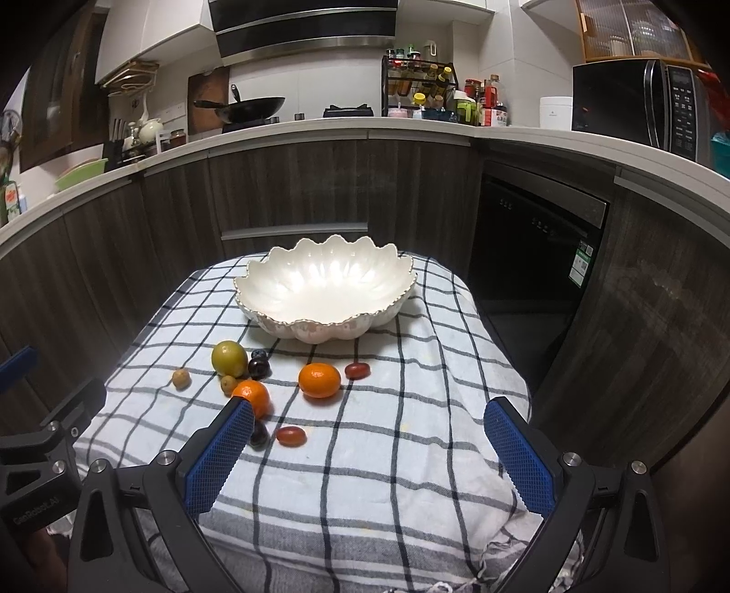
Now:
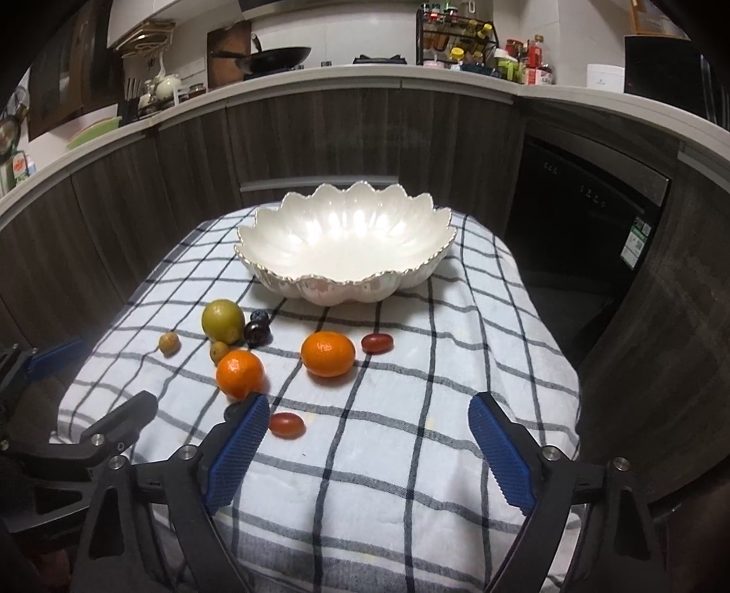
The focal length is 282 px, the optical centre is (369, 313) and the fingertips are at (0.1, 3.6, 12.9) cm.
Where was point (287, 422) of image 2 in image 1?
[292, 433]
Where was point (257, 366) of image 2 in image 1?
[264, 392]
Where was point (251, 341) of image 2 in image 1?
[254, 374]
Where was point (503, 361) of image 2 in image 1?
[460, 377]
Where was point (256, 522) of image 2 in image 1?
[273, 513]
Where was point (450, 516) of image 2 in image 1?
[427, 492]
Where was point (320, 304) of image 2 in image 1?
[309, 342]
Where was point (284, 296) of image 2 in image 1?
[279, 337]
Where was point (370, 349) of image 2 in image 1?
[352, 375]
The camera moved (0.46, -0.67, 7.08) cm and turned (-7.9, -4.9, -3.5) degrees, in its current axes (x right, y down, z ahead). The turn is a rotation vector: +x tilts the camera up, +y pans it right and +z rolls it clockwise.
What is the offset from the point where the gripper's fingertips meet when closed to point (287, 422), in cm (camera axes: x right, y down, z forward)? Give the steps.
Same point in image 1: (292, 433)
Lens distortion: too large to triangulate
Depth: about 19.8 cm
Right of the camera: about -6.2 cm
Down from the camera: about 8.3 cm
From the fingertips = (right, down, depth) - fingertips = (-6.2, 8.3, 19.8) - (0.1, 3.6, 12.9) = (-6.3, 4.7, 6.9) cm
Would closing now pinch that exact spot? no
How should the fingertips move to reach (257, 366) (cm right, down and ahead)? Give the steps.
Same point in image 1: (264, 392)
Lens distortion: small
With the camera's turn undone = (264, 392) rotated by (7.9, 4.9, 3.5) degrees = (290, 344)
Shift in x = 290 - 257 = 33 px
Pixels from centre = 290 - 369 = -79 px
Depth = (focal length * move right - pixels from centre * move ahead) / shift = (282 * 0.46 - (-79) * 7.08) / 33 = (129.72 - (-559.32)) / 33 = 689.04 / 33 = 20.9 cm
Right of the camera: about -8.9 cm
Down from the camera: about 4.1 cm
From the fingertips = (right, down, depth) - fingertips = (-8.9, 4.1, 20.9) - (0.1, 3.6, 12.9) = (-9.0, 0.5, 8.0) cm
Would closing now pinch that exact spot? no
